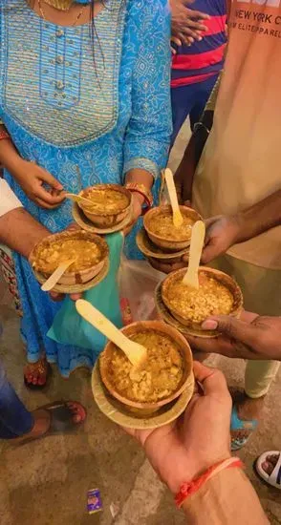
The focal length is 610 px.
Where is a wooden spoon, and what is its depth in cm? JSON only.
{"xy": [112, 332], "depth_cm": 56.1}
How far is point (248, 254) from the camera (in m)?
0.763
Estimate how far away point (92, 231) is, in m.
0.702
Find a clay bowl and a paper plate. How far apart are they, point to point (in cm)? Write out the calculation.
Clay bowl: at (162, 402), depth ≈ 53.0 cm
Paper plate: at (128, 416), depth ≈ 54.4 cm
Offset in the image plane ≈ 3.4 cm
Depth offset = 54.4 - 53.0 = 1.4 cm
Distance = √(offset in the image plane² + depth offset²) = √(3.4² + 1.4²) = 3.7 cm
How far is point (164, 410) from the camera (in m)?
0.553
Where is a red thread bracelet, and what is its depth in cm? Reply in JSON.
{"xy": [204, 478], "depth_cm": 54.0}
